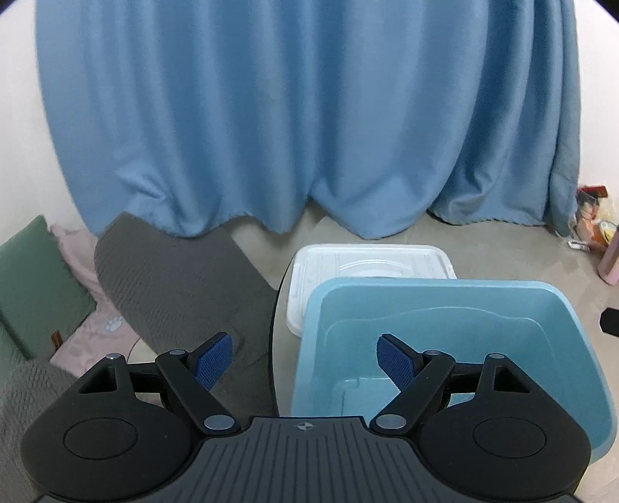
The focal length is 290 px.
1. Checking: how far is the surface at (230, 401) from the blue curtain at (302, 116)? Answer in a sentence.
They're about 28.6in apart.
2. Range to the light blue plastic tub at (438, 289)? Tell me briefly.
About 11.4in from the camera.
3. Next: depth of the white lid at (372, 260) minus depth of the surface at (465, 338). Tell me briefly.
Close to 10.4in.
4. Judging from the image, how far is the dark grey cushion at (174, 279) from the surface at (465, 338)? Answer in a sentence.
They're about 23.9in apart.
5. Find the distance between the dark grey cushion at (174, 279) and the camera. Tell me briefly.
Maybe 25.3in.
6. Which is further into the scene, the blue curtain at (302, 116) or the surface at (326, 51)? Answer in a sentence.
I'd go with the blue curtain at (302, 116).
7. How far do you reckon the light blue plastic tub at (438, 289) is from the white lid at (372, 260)? Answer in a sentence.
The distance is about 11.7in.
